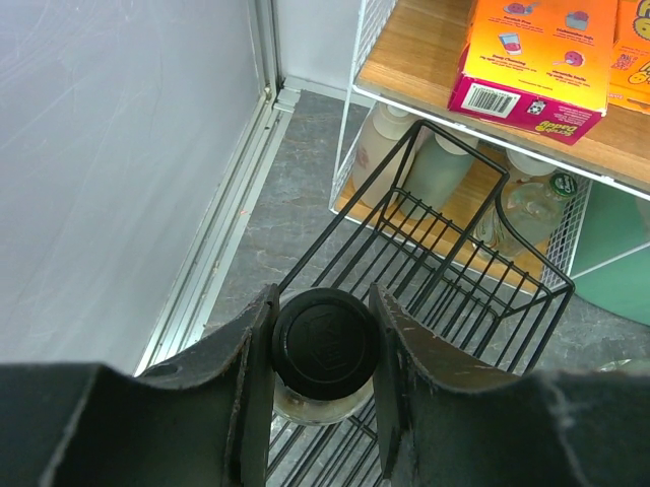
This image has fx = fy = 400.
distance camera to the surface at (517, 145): 12.8 in
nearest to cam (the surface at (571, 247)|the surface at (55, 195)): the surface at (55, 195)
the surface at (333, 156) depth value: 23.3 in
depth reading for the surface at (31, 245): 11.4 in
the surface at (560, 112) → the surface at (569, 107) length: 0.3 in
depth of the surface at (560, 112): 11.2 in
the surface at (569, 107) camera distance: 10.9 in
